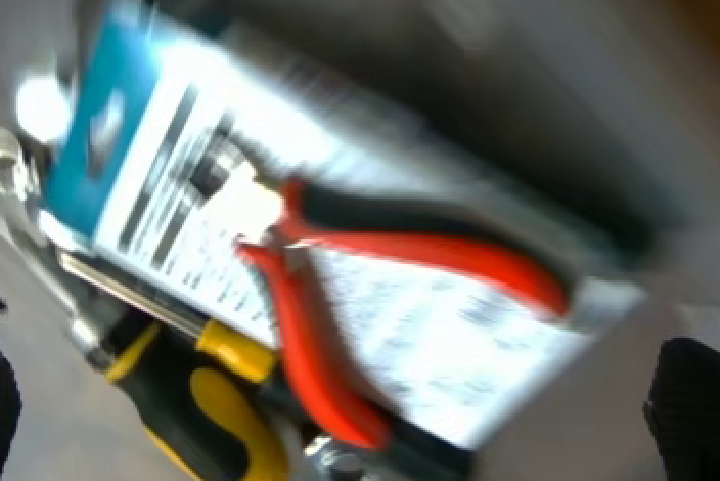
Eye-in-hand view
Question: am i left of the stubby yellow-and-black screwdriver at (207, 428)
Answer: No.

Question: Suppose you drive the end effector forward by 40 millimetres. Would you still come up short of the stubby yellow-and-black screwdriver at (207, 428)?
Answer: Yes.

